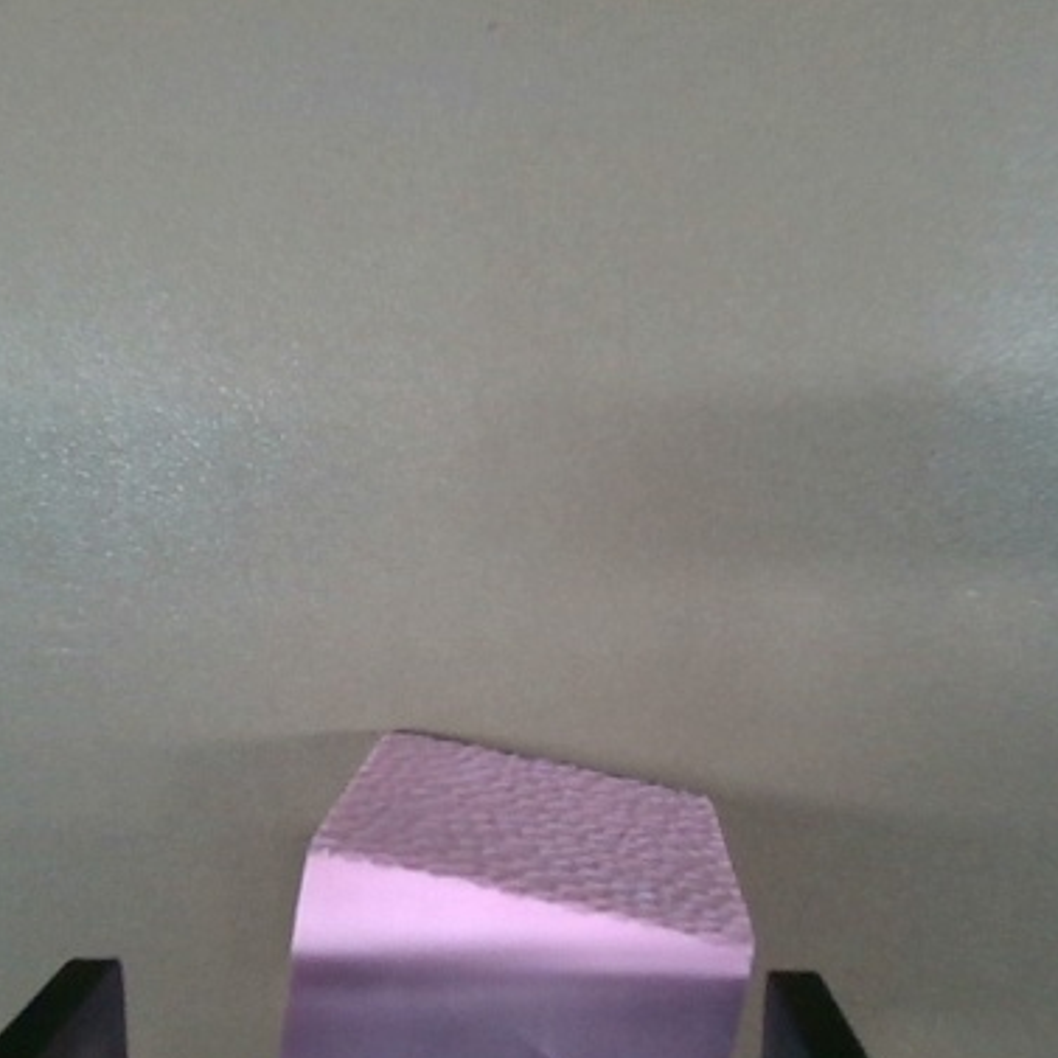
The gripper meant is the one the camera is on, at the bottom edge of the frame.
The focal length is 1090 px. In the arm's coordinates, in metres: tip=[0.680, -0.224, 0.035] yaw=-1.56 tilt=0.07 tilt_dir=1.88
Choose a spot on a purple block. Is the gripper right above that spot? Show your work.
Purple block: pixel (526, 947)
Going straight down, the gripper lands at: (445, 1026)
Offset right in the picture ≈ 0.013 m
Offset up in the picture ≈ 0.021 m
Picture right, in the arm's axes = (cos(yaw), sin(yaw)) = (cos(-1.56), sin(-1.56)) = (0.011, -1.000)
Picture up, in the arm's axes = (-sin(yaw), cos(yaw)) = (1.000, 0.011)
Move = offset right × picture right + offset up × picture up = 0.013 × (0.011, -1.000) + 0.021 × (1.000, 0.011) = (0.021, -0.013) m
Goal = tip + move = (0.680, -0.224) + (0.021, -0.013) = (0.701, -0.237) m
Length of the move = √(0.021² + (-0.013)²) = 0.025 m
Lined up (within 0.02 m)? 0.025 ≥ 0.02, so no
